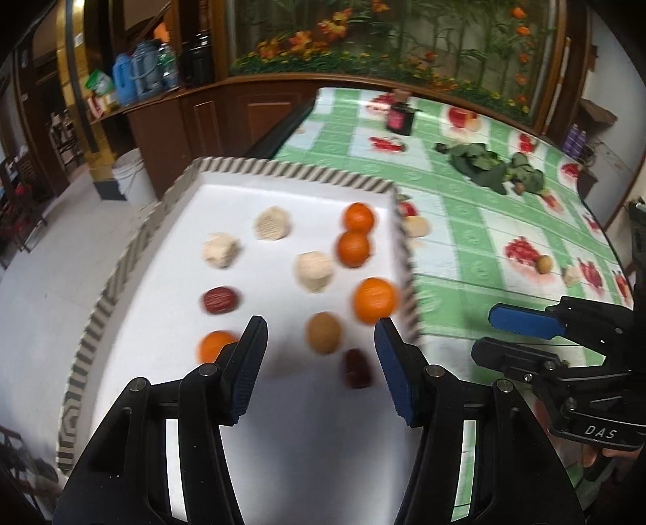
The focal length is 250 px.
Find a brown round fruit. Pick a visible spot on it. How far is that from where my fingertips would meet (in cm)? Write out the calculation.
Where the fingertips would meet: pixel (319, 328), depth ≈ 13.1 cm
Brown round fruit: pixel (323, 333), depth ≈ 15.0 cm
Forward = object depth - fingertip depth = 15.0 - 13.1 = 1.9 cm
Right of the fingertips ≈ 0.2 cm
Down from the fingertips ≈ 0.8 cm
Total distance = √(forward² + right² + down²) = √(1.9² + 0.2² + 0.8²) = 2.1 cm
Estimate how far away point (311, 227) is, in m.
0.24
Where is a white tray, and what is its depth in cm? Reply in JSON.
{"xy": [133, 258], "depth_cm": 16.0}
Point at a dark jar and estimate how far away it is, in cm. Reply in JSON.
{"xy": [399, 116], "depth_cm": 39.9}
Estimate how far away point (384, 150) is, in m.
0.37
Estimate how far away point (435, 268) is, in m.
0.22
